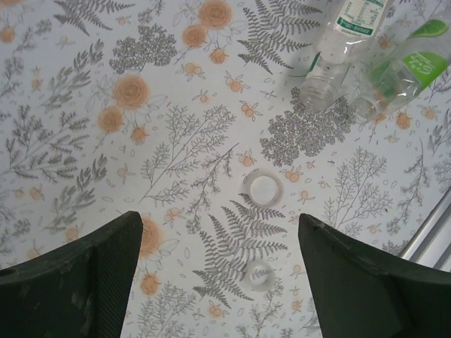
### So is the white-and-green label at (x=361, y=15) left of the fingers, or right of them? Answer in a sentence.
The answer is right.

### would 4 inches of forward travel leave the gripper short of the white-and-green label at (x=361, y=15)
yes

